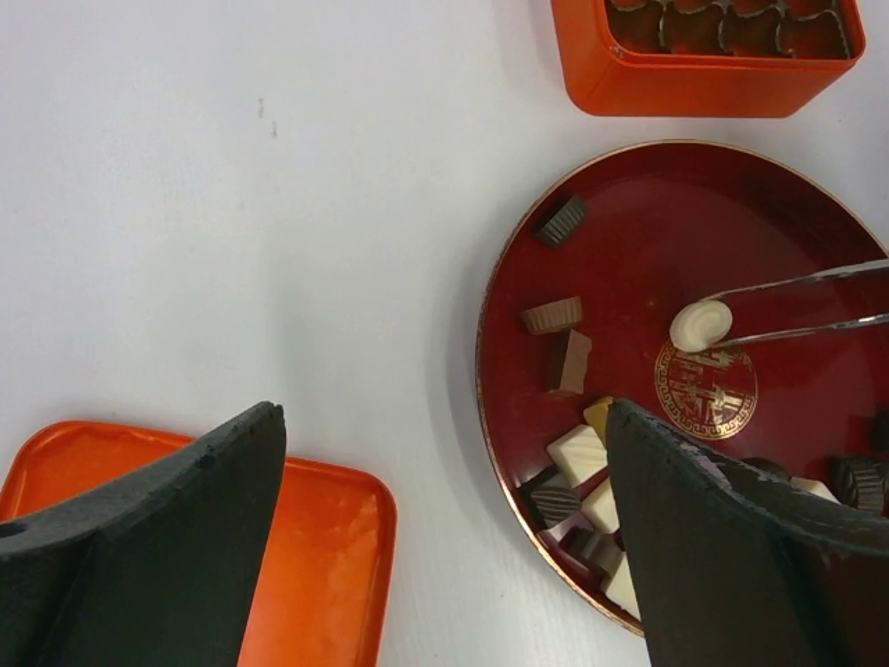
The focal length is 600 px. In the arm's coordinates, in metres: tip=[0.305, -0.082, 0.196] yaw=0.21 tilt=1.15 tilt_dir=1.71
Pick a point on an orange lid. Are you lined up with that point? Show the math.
Orange lid: pixel (327, 557)
Where the gripper would land if lowered vertically: (391, 456)
Gap right in the picture ≈ -0.031 m
Gap up in the picture ≈ -0.051 m
Picture right, in the arm's axes = (cos(yaw), sin(yaw)) = (cos(0.21), sin(0.21)) = (0.978, 0.208)
Picture up, in the arm's axes = (-sin(yaw), cos(yaw)) = (-0.208, 0.978)
Move = gap right × picture right + gap up × picture up = -0.031 × (0.978, 0.208) + (-0.051) × (-0.208, 0.978) = (-0.020, -0.056) m
Target = tip + move = (0.305, -0.082) + (-0.020, -0.056) = (0.285, -0.138) m
Length of the move = √((-0.020)² + (-0.056)²) = 0.059 m
Lined up (within 0.02 m)? 0.059 ≥ 0.02, so no
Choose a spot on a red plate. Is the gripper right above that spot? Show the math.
Red plate: pixel (714, 209)
Where the gripper would land if lowered vertically: (391, 456)
Gap right in the picture ≈ 0.210 m
Gap up in the picture ≈ 0.162 m
Picture right, in the arm's axes = (cos(yaw), sin(yaw)) = (cos(0.21), sin(0.21)) = (0.978, 0.208)
Picture up, in the arm's axes = (-sin(yaw), cos(yaw)) = (-0.208, 0.978)
Move = gap right × picture right + gap up × picture up = 0.210 × (0.978, 0.208) + 0.162 × (-0.208, 0.978) = (0.172, 0.202) m
Target = tip + move = (0.305, -0.082) + (0.172, 0.202) = (0.477, 0.120) m
Length of the move = √(0.172² + 0.202²) = 0.265 m
Lined up (within 0.02 m)? 0.265 ≥ 0.02, so no
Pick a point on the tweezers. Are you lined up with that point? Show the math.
Tweezers: pixel (881, 264)
Where the gripper would land if lowered vertically: (391, 456)
Gap right in the picture ≈ 0.262 m
Gap up in the picture ≈ 0.100 m
Picture right, in the arm's axes = (cos(yaw), sin(yaw)) = (cos(0.21), sin(0.21)) = (0.978, 0.208)
Picture up, in the arm's axes = (-sin(yaw), cos(yaw)) = (-0.208, 0.978)
Move = gap right × picture right + gap up × picture up = 0.262 × (0.978, 0.208) + 0.100 × (-0.208, 0.978) = (0.235, 0.152) m
Target = tip + move = (0.305, -0.082) + (0.235, 0.152) = (0.540, 0.070) m
Length of the move = √(0.235² + 0.152²) = 0.280 m
Lined up (within 0.02 m)? 0.280 ≥ 0.02, so no
